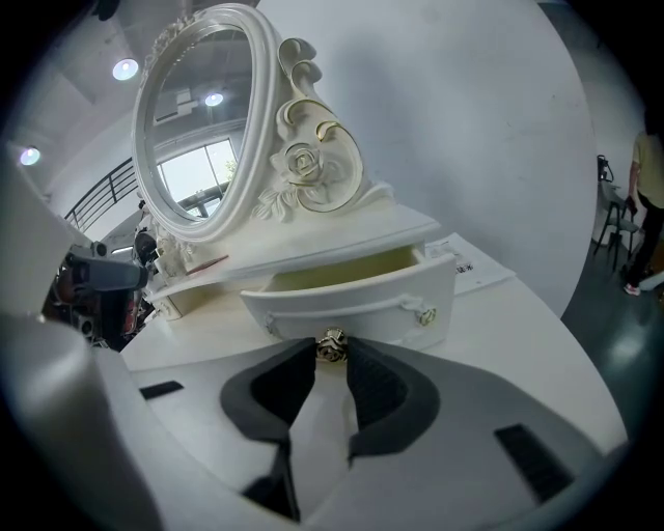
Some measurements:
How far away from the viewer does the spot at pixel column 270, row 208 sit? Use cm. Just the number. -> 25.9
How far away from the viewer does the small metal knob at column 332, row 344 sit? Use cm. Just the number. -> 10.2
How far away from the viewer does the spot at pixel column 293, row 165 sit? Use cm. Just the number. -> 19.7
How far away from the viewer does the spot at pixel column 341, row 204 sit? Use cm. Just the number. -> 23.3
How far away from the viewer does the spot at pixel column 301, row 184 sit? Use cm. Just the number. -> 21.1
